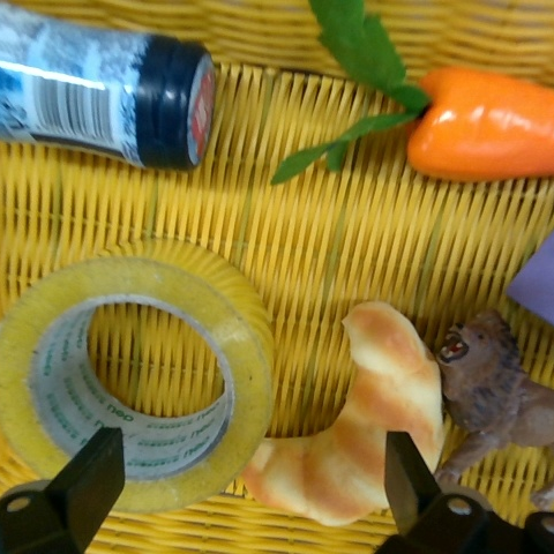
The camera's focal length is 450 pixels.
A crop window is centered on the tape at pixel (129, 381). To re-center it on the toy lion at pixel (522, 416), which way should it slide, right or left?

right

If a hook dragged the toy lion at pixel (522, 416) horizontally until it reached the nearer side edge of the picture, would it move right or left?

right

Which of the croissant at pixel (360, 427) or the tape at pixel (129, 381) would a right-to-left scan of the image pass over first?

the croissant

